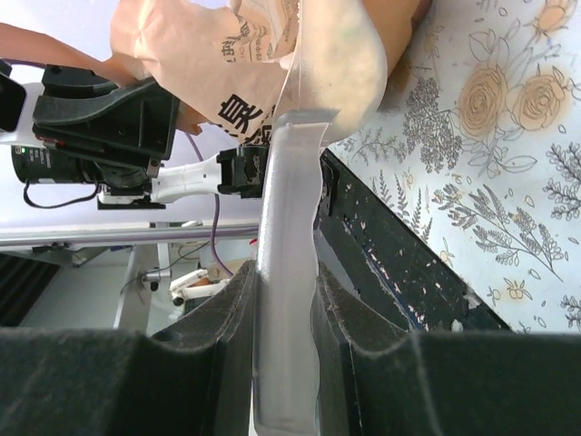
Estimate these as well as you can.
Point <531, 291>: more than 0.23 m from the lens or not? Return JSON.
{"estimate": false}
For point <108, 128> and point <308, 68>, how much farther from the camera is the first? Measure in m. Return JSON.
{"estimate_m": 0.126}
Depth order question: does point <26, 284> come after point <38, 85> going away from the camera? Return JSON.
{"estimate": true}
